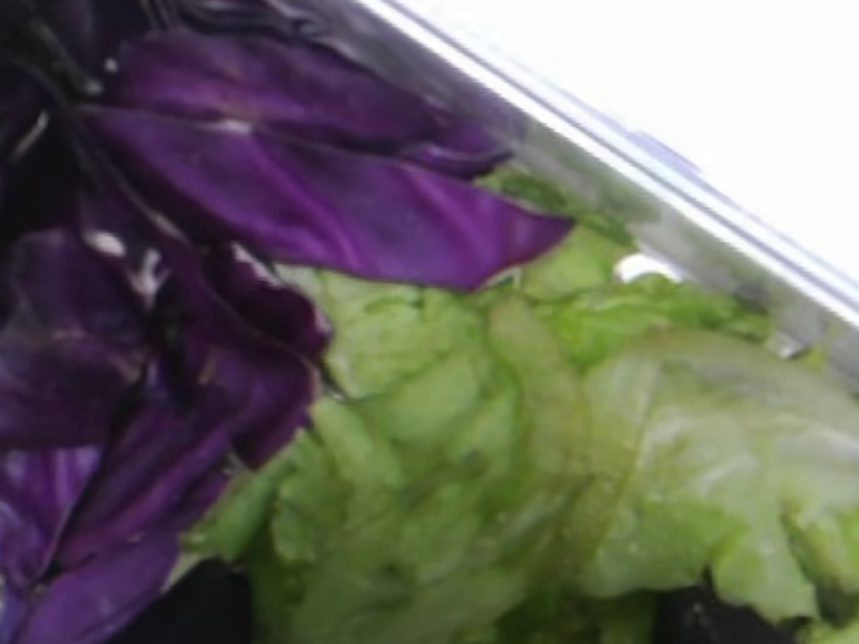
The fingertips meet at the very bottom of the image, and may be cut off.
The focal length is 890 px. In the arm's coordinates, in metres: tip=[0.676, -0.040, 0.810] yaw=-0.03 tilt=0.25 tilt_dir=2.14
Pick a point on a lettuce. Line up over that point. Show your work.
Lettuce: pixel (599, 503)
Going straight down, the gripper lands at: (456, 620)
Error right in the image ≈ 0.018 m
Error up in the image ≈ 0.020 m
Image right, in the arm's axes = (cos(yaw), sin(yaw)) = (cos(-0.03), sin(-0.03)) = (1.000, -0.030)
Image up, in the arm's axes = (-sin(yaw), cos(yaw)) = (0.030, 1.000)
Move = error right × image right + error up × image up = 0.018 × (1.000, -0.030) + 0.020 × (0.030, 1.000) = (0.019, 0.019) m
Goal = tip + move = (0.676, -0.040) + (0.019, 0.019) = (0.695, -0.021) m
Distance to move = √(0.019² + 0.019²) = 0.027 m
Lined up before the move (within 0.02 m)? 0.027 ≥ 0.02, so no
